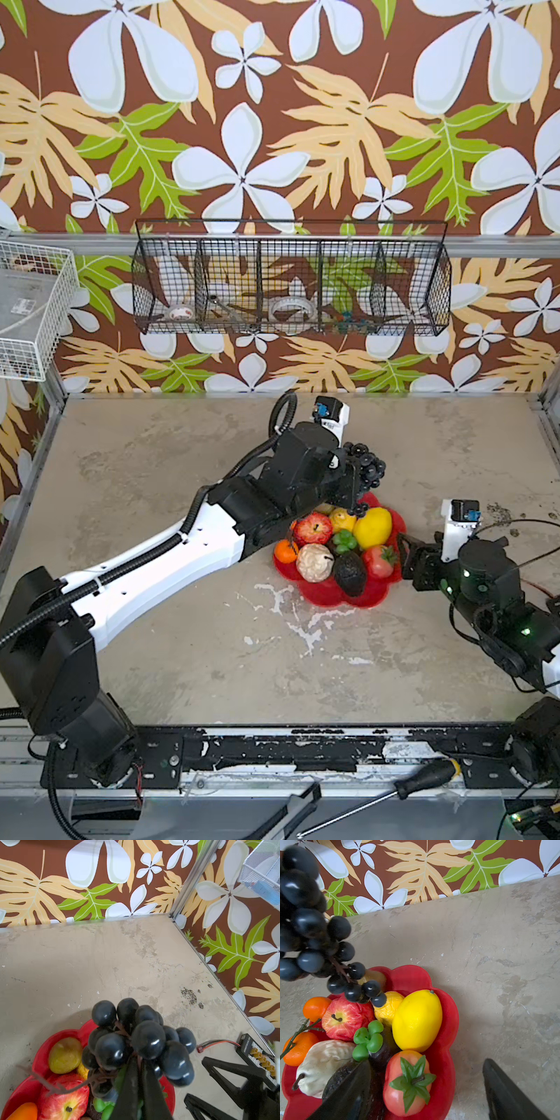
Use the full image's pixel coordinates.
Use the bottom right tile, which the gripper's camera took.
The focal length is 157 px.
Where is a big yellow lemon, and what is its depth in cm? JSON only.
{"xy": [417, 1019], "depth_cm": 19.2}
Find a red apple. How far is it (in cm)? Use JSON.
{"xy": [344, 1019], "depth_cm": 22.5}
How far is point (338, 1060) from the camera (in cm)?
19.9
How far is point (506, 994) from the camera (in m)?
0.250
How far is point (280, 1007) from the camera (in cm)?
38.8
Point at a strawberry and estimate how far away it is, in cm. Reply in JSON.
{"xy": [407, 1084], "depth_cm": 15.7}
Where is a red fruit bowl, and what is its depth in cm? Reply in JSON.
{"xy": [446, 1058], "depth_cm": 17.5}
